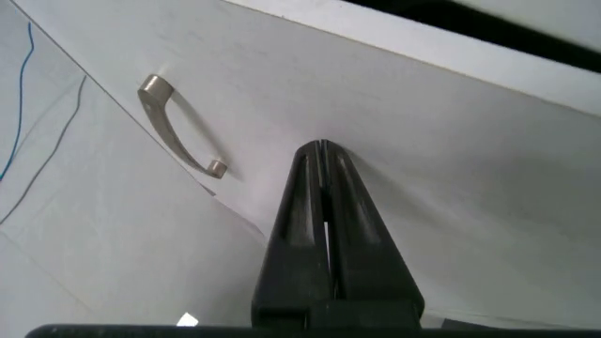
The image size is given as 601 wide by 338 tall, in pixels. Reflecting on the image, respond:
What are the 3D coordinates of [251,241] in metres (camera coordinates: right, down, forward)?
(-0.139, 0.217, 0.895)

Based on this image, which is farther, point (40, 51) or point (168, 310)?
point (40, 51)

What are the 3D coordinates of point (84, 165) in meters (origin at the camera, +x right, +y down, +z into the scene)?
(-0.736, -0.005, 1.052)

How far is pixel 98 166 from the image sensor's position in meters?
1.042

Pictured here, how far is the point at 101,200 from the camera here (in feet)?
3.269

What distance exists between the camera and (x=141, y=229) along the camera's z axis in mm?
945

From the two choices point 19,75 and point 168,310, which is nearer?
point 168,310

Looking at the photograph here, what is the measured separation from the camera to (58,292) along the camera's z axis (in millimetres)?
910

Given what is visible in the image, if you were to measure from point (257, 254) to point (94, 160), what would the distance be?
26.36 inches

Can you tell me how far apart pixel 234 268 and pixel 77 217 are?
1.833 feet

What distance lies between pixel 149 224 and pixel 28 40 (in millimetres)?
1052

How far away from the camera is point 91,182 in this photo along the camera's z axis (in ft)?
3.359

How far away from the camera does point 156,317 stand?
855 mm

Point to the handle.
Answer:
(153, 90)

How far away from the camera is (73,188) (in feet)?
3.365

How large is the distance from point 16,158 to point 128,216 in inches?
20.68

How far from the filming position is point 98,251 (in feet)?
3.088
